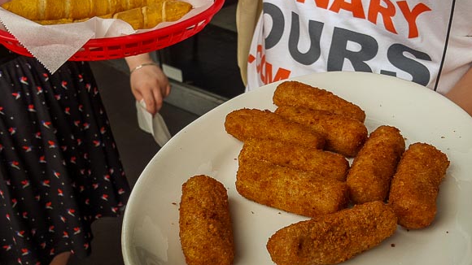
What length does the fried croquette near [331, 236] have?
~3.4 inches.

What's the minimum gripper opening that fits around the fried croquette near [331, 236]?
~1.3 inches.

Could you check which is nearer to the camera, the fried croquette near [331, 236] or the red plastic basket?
The fried croquette.

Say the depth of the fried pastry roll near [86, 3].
~25.9 inches.

